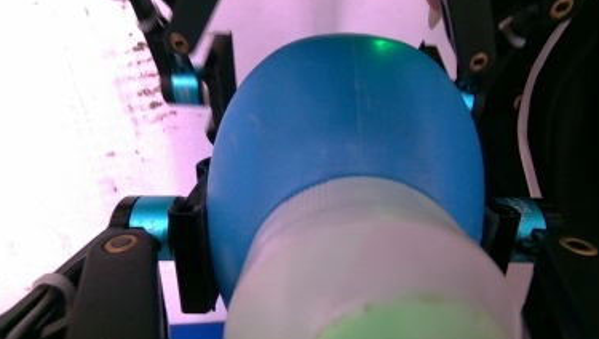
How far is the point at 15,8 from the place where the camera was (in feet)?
0.87

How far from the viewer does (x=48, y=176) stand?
303 mm

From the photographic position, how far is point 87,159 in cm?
29.7

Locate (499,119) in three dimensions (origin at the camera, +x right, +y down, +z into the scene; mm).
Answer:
(209, -53, 362)

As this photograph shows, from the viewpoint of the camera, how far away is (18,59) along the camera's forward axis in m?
0.28

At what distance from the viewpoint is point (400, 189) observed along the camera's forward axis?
0.256 ft

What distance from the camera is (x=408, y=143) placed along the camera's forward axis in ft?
0.28

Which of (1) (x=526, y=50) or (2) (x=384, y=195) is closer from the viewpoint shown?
(2) (x=384, y=195)

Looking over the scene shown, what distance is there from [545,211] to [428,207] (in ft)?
0.17

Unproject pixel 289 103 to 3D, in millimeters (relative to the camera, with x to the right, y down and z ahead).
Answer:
(-2, -17, 88)

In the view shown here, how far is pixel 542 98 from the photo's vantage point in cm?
33.3

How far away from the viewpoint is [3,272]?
33.4 cm

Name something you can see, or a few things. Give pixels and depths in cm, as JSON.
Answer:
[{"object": "frosted white screw cap", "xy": [374, 291], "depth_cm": 5.3}]

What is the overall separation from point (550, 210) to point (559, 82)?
288 millimetres

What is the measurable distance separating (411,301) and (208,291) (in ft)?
0.22

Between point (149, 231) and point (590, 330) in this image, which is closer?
point (590, 330)

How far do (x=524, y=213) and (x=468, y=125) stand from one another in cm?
3.2

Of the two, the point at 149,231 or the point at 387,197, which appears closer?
the point at 387,197
